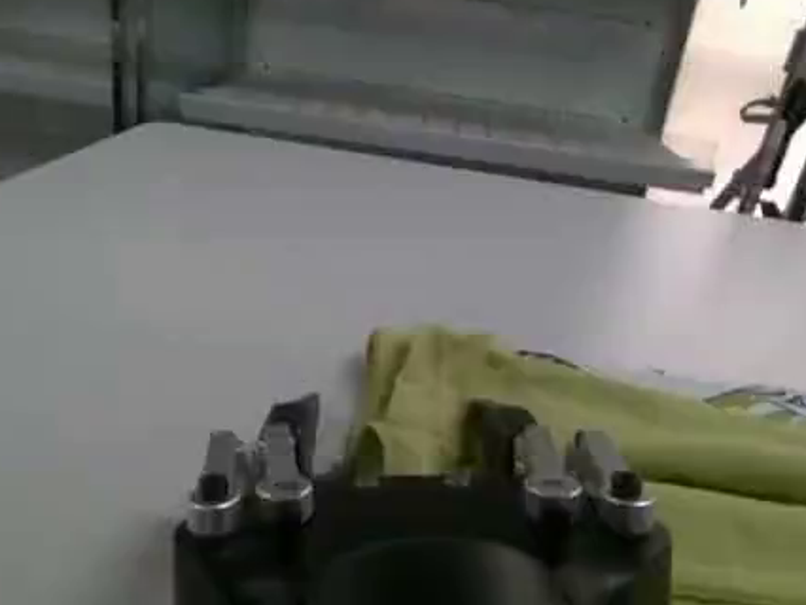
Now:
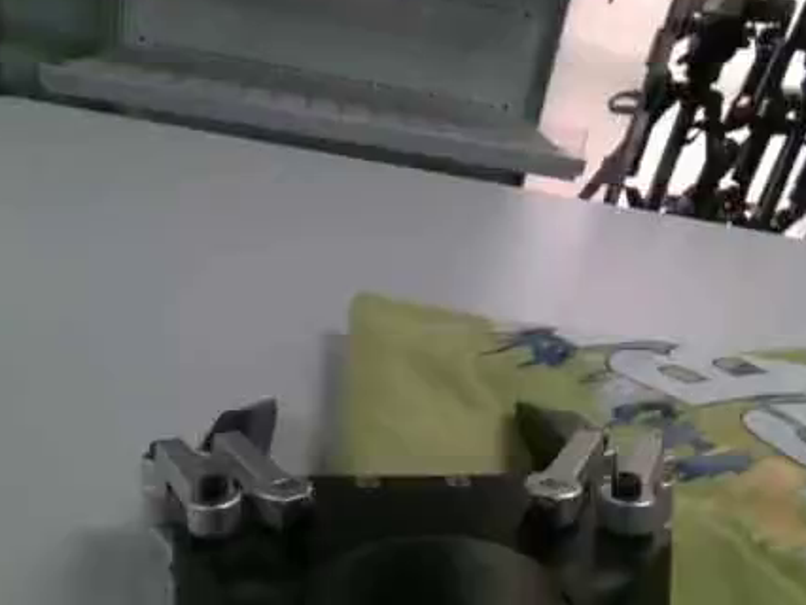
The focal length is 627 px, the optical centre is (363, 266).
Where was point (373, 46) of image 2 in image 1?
[488, 64]
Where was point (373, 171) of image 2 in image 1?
[489, 184]
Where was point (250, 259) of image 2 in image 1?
[375, 264]
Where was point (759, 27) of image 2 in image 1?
out of view
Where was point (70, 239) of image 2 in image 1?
[219, 244]
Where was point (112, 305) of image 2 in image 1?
[257, 300]
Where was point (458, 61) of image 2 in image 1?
[575, 75]
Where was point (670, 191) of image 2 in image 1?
out of view
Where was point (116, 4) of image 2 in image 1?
[245, 37]
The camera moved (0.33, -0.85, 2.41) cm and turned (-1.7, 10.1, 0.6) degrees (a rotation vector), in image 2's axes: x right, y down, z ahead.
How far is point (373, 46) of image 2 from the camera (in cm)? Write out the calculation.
Match in image 1: (488, 64)
Lens distortion: small
With the camera's turn undone = (488, 64) rotated by (1.7, -10.1, -0.6) degrees = (374, 47)
Disparity in x = 374 - 373 = 1 px, too small to triangulate
Depth by eye ≈ 131.2 cm
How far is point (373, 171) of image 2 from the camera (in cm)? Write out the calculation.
Match in image 1: (489, 184)
Lens distortion: small
With the camera's turn undone = (489, 184) rotated by (1.7, -10.1, -0.6) degrees = (376, 166)
Disparity in y = 166 - 171 = -5 px, too small to triangulate
Depth by eye ≈ 54.0 cm
